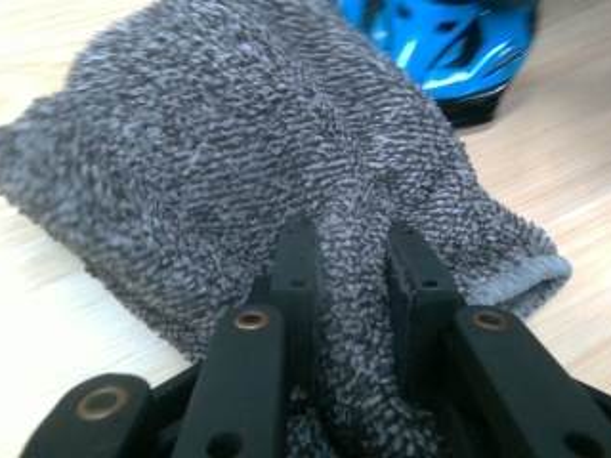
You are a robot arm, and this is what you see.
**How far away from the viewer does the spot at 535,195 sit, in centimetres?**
That's 13.3 centimetres.

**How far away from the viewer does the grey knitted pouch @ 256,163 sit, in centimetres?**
That's 8.7 centimetres.

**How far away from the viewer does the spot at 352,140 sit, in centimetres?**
That's 9.2 centimetres.

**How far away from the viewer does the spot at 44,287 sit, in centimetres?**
That's 11.1 centimetres.

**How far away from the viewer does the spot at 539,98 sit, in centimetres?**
That's 14.6 centimetres.

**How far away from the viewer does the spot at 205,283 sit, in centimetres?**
That's 7.9 centimetres.

